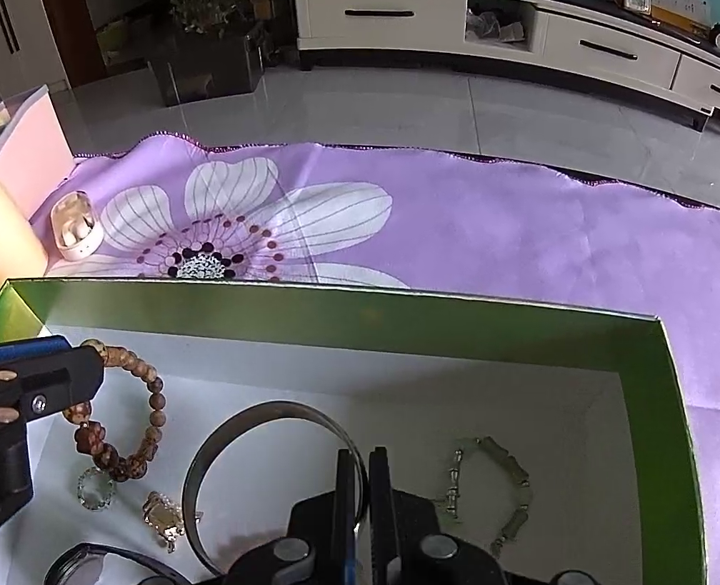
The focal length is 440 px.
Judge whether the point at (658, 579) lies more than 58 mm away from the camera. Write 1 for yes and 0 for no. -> 1
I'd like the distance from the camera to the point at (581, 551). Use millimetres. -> ~139 mm
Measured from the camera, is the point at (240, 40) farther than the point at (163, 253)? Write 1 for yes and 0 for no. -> 1
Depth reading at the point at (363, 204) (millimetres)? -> ~283 mm
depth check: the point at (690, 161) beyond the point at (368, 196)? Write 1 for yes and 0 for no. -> 1
